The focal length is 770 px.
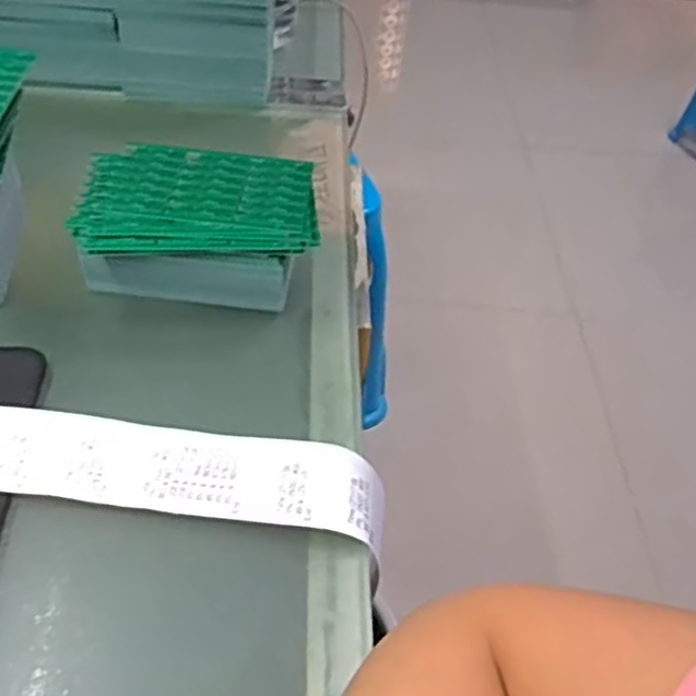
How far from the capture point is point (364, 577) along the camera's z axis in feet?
1.196

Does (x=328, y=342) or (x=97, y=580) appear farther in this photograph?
(x=328, y=342)

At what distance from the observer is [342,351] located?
1.612 feet

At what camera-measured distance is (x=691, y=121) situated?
217.6cm

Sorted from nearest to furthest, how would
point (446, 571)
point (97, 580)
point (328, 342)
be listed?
point (97, 580) → point (328, 342) → point (446, 571)

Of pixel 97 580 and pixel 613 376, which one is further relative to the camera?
pixel 613 376

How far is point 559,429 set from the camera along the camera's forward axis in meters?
1.364

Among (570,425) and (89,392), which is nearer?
(89,392)

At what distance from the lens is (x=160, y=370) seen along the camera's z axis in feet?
1.520

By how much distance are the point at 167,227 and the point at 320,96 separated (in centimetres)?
32.6

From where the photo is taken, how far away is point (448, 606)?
29.3cm

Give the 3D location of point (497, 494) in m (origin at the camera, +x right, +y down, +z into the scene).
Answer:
(0.261, 0.259, 1.341)

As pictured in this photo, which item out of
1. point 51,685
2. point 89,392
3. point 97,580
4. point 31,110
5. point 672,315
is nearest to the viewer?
point 51,685

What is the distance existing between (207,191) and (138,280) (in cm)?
7.2

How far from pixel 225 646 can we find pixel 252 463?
99 mm

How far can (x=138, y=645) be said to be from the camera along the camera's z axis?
328mm

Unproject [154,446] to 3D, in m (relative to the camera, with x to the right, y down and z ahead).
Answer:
(-0.104, 0.053, 0.404)

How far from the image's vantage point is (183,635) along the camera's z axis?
0.335 metres

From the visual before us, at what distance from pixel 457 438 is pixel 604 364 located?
74.2 cm

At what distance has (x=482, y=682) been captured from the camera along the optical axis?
26.2 centimetres

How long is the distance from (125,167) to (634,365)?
5.489 ft

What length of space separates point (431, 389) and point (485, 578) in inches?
13.66

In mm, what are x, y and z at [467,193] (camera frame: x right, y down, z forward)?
(322, -412, 2176)
